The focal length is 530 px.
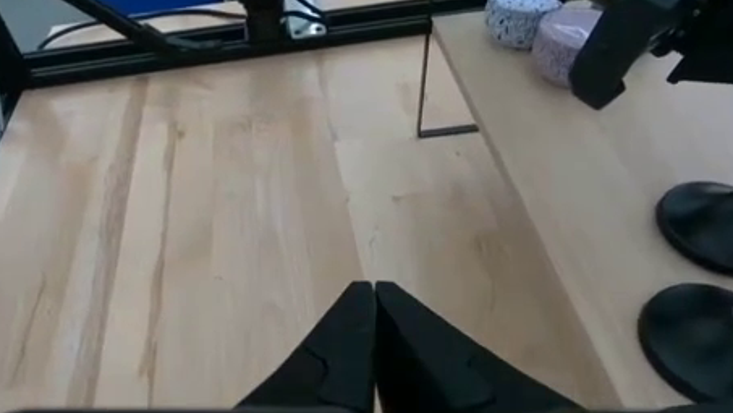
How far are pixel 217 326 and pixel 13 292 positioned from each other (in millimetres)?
211

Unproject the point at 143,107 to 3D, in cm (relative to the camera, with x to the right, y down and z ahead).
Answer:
(-29.7, -13.1, 67.2)

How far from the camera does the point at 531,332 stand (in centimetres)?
44.2

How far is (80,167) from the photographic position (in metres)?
0.593

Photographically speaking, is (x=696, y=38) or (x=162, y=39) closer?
(x=696, y=38)

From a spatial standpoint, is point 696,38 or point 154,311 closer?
point 696,38

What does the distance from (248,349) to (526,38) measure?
349mm

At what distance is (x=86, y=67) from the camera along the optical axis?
715 mm

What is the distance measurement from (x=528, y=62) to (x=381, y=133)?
21.2 cm

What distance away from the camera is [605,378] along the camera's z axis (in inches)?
10.40

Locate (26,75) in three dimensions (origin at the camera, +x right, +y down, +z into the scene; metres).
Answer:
(-0.482, -0.186, 0.701)

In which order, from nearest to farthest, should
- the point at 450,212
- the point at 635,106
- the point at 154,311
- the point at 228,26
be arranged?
1. the point at 635,106
2. the point at 154,311
3. the point at 450,212
4. the point at 228,26

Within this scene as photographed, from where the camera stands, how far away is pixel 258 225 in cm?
52.6

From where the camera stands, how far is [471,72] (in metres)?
0.446

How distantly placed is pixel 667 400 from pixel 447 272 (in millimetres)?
242

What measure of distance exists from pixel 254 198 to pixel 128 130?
22.0 cm

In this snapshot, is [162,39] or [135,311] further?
[162,39]

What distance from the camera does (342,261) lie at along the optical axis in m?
0.494

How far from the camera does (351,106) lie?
0.663 meters

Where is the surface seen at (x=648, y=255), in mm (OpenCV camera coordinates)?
(160, 28, 312)

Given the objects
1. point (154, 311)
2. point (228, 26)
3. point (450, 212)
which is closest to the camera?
point (154, 311)

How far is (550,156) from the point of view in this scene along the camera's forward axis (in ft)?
1.220

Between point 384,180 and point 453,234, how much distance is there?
0.330ft
